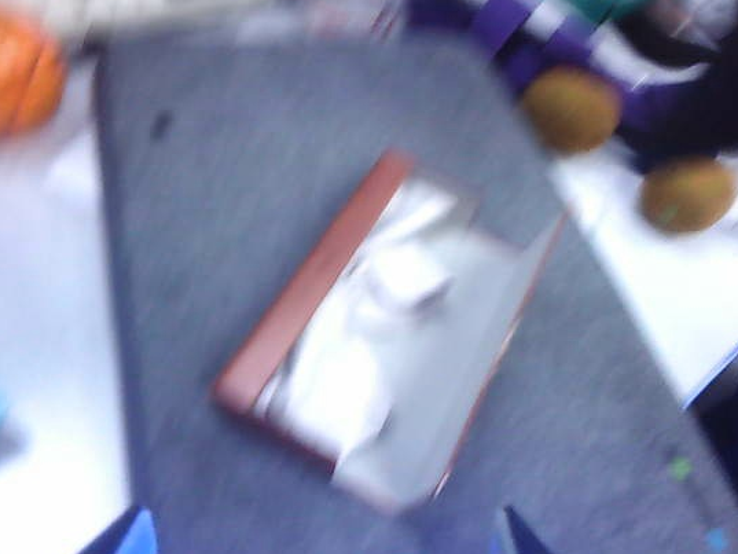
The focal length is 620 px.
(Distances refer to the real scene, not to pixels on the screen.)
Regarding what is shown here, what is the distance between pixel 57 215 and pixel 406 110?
0.707 ft

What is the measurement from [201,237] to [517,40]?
30.5cm

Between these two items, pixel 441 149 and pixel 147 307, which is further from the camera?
pixel 441 149

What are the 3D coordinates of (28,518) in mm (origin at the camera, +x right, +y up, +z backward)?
(-136, -97, -255)

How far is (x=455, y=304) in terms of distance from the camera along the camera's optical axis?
1.063 feet

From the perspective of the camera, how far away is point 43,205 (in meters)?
0.342

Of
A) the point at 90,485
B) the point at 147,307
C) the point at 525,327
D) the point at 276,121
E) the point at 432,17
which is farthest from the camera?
the point at 432,17

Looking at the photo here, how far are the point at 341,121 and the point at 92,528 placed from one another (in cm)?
25.4

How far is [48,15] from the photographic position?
0.382m

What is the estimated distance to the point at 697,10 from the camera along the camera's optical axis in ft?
1.774

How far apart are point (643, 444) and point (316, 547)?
0.168m

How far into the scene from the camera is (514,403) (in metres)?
0.305

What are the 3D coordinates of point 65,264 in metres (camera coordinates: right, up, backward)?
(-0.156, 0.006, -0.324)

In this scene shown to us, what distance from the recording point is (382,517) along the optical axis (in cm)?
26.6

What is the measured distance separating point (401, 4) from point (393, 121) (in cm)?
13.6

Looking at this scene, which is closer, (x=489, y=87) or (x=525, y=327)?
(x=525, y=327)

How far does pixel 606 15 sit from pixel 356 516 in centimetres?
42.0

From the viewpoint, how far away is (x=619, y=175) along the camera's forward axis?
0.471 m

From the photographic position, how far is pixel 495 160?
397mm

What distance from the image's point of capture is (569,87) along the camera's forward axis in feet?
1.449

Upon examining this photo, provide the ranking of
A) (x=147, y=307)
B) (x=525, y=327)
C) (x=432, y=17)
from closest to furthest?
1. (x=147, y=307)
2. (x=525, y=327)
3. (x=432, y=17)

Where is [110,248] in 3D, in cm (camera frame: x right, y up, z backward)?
(-13.0, 1.5, -31.8)

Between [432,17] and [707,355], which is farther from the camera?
[432,17]
